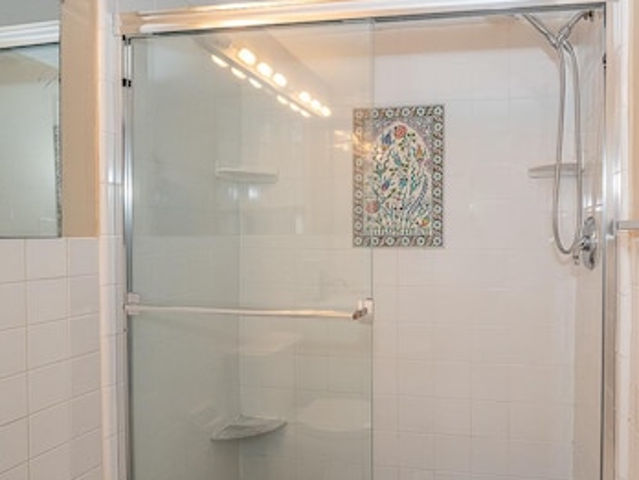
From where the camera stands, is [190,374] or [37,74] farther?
[190,374]

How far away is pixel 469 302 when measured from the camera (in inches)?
72.9

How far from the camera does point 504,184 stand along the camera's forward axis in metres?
1.78

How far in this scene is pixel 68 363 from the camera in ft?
4.89

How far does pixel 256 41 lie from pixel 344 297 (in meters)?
0.94

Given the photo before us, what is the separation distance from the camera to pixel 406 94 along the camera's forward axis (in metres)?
1.95

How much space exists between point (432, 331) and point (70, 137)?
1483 mm

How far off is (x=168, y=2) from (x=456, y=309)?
5.49 feet

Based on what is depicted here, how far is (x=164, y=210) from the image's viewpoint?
1717 mm

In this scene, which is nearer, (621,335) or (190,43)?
(621,335)

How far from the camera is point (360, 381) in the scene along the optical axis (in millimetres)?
1540

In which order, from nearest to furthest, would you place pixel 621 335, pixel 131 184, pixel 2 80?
pixel 621 335 → pixel 2 80 → pixel 131 184

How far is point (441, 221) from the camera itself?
1.90m

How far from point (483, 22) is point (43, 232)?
1.77 metres

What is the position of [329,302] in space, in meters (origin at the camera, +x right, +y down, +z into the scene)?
(0.06, 0.21, 1.52)

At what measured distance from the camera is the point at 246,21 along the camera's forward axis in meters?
1.46

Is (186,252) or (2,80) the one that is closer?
(2,80)

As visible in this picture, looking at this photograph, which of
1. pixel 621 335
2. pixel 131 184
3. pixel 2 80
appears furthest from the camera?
pixel 131 184

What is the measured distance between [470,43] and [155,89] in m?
1.28

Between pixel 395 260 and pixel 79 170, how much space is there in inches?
46.9

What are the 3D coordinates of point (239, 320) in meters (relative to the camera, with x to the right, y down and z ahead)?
(-0.26, 0.30, 1.71)

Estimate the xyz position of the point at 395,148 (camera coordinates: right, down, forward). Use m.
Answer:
(0.37, -0.42, 1.97)

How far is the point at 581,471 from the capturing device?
1468 mm
